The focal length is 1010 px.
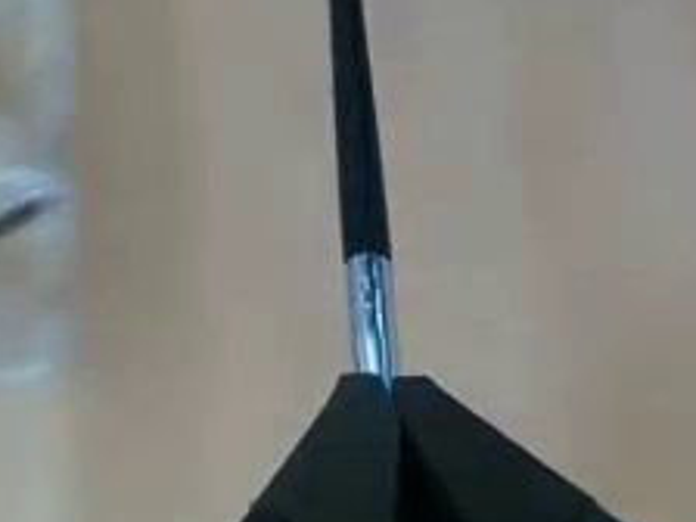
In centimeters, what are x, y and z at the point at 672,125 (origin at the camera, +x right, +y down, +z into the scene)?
(7.3, -3.1, 23.2)

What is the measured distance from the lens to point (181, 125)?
0.929 feet

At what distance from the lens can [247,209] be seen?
0.271 m

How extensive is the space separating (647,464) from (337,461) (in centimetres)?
15.8

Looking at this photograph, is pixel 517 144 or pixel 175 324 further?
pixel 175 324

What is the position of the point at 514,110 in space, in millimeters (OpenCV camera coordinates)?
(40, -37, 247)

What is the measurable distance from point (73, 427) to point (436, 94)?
0.449ft

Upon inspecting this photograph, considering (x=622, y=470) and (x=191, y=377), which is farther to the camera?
(x=191, y=377)

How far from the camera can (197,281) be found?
27.4 cm

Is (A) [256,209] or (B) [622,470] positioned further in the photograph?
(A) [256,209]

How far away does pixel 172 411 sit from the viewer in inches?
10.68

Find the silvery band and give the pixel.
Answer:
(371, 327)

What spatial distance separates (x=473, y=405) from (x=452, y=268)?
3.3 centimetres

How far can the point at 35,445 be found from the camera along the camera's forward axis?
0.287 m

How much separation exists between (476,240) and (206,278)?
7.5cm

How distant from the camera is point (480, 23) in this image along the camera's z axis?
254 millimetres

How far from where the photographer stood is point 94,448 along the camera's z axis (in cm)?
27.9

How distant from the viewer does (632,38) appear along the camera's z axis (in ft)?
0.782
